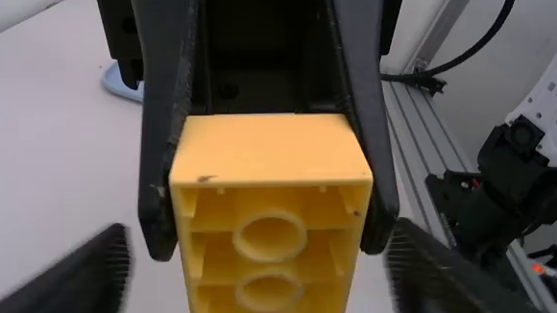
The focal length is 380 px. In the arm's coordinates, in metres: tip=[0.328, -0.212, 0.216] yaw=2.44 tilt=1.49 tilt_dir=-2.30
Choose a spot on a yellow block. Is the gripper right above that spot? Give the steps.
Yellow block: pixel (271, 150)
Where the gripper would land: (259, 241)
Gap right in the picture: about -0.008 m (measured in the arm's xy plane; from this camera angle, the point appears right of the landing spot)
Gap up in the picture: about -0.012 m (measured in the arm's xy plane; from this camera angle, the point appears above the landing spot)
Picture right, in the arm's axes = (cos(yaw), sin(yaw)) = (cos(2.44), sin(2.44)) = (-0.764, 0.645)
Picture up, in the arm's axes = (-sin(yaw), cos(yaw)) = (-0.645, -0.764)
Move = gap right * picture right + gap up * picture up = -0.008 * (-0.764, 0.645) + (-0.012) * (-0.645, -0.764) = (0.014, 0.004) m
Goal = tip + move = (0.328, -0.212) + (0.014, 0.004) = (0.342, -0.208) m
Distance to move = sqrt(0.014^2 + 0.004^2) = 0.015 m
Lined up (within 0.02 m)? 0.015 < 0.02, so yes
